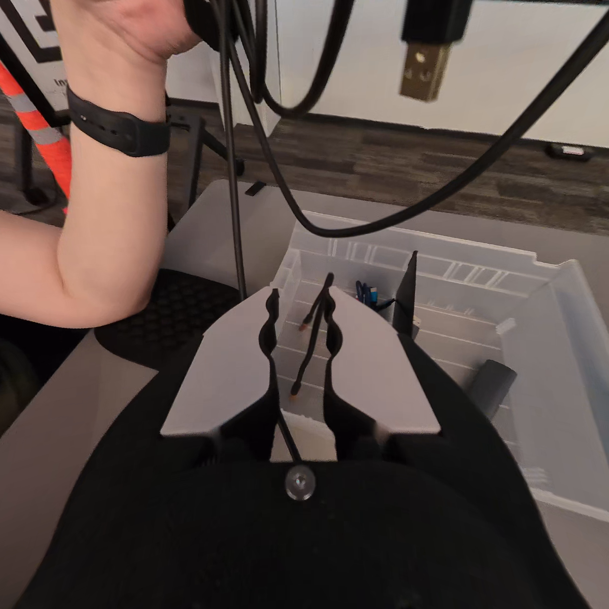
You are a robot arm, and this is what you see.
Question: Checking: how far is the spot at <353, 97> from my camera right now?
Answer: 211.8 centimetres.

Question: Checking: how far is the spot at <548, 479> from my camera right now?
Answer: 21.3 centimetres.

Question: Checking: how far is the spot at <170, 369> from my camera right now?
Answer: 8.1 centimetres.

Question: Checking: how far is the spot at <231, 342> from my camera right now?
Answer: 9.1 centimetres.

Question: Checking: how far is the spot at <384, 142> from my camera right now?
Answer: 213.4 centimetres.

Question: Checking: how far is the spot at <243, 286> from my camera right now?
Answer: 18.8 centimetres.

